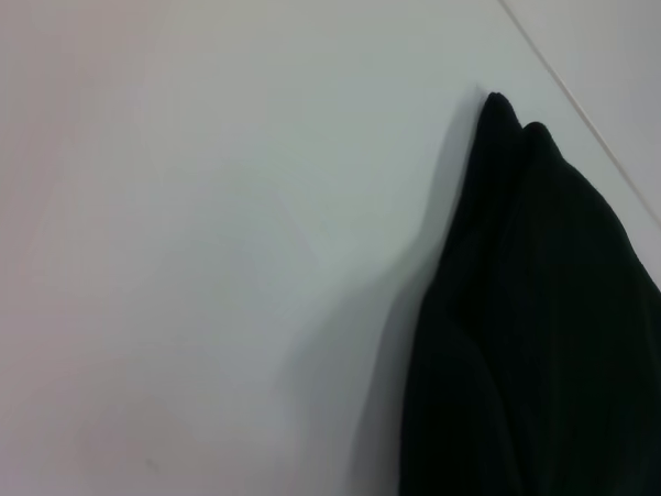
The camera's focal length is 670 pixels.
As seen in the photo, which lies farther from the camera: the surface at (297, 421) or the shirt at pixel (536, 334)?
The shirt at pixel (536, 334)
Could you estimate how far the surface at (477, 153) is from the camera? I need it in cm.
27.0 centimetres
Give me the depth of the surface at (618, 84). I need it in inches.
16.1 inches
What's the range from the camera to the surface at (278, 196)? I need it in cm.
19.6 centimetres
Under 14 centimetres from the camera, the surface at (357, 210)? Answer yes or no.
No
